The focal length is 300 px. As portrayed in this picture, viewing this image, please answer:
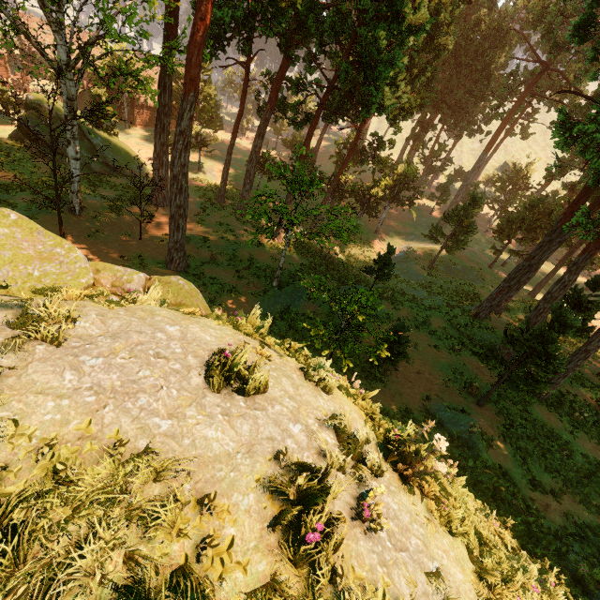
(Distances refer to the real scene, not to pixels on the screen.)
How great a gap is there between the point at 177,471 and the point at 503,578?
14.1 ft

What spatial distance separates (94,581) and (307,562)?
1.38m

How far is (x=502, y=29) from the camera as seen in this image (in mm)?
38938

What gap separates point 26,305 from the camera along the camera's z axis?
2918 mm

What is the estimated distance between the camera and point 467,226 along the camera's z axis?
3003cm

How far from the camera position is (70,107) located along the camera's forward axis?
15570 mm

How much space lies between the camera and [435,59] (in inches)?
1258

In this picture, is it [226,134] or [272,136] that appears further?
[272,136]

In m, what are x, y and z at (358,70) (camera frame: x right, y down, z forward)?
(4.46, -17.47, 22.86)

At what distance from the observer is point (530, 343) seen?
12711 millimetres

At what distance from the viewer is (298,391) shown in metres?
3.66

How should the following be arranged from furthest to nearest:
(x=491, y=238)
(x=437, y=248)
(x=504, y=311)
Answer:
1. (x=491, y=238)
2. (x=437, y=248)
3. (x=504, y=311)

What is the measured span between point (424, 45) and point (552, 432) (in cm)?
3809

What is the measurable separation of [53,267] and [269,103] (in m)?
23.5

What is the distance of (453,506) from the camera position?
453 centimetres

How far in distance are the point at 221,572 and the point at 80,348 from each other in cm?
221

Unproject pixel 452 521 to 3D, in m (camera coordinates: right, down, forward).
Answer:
(1.83, 2.66, 3.60)

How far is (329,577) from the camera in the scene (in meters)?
2.16

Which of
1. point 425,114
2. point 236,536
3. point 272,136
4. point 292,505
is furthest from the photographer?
point 272,136

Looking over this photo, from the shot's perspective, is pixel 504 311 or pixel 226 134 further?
pixel 226 134

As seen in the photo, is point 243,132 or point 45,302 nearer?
point 45,302

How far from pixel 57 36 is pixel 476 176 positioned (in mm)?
67079

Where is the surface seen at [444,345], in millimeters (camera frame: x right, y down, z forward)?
(9136, 2868, 18922)
